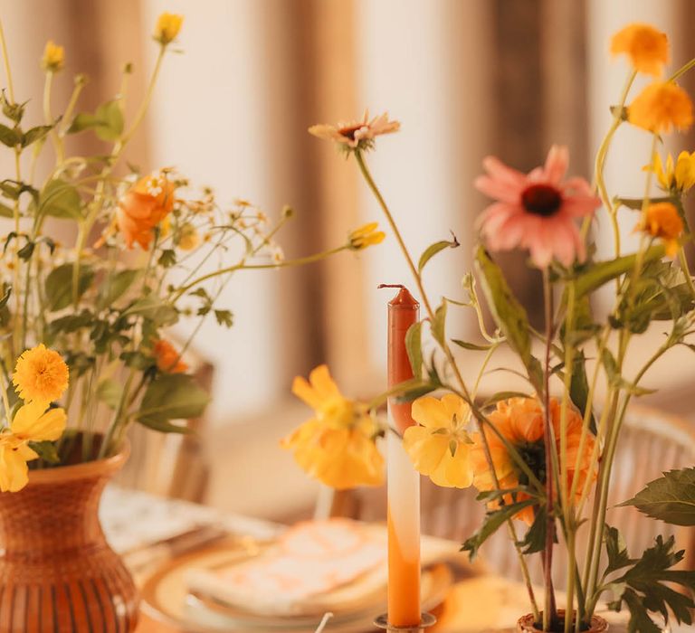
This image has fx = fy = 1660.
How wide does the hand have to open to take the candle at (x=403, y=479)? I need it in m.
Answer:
0.020m.
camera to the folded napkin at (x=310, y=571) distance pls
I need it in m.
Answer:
1.529m.
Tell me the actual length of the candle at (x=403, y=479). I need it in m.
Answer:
0.225m.
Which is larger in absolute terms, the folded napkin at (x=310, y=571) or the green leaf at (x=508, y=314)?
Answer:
The folded napkin.
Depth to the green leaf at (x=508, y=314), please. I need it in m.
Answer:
0.970m.
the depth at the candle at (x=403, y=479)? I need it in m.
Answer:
1.106m.
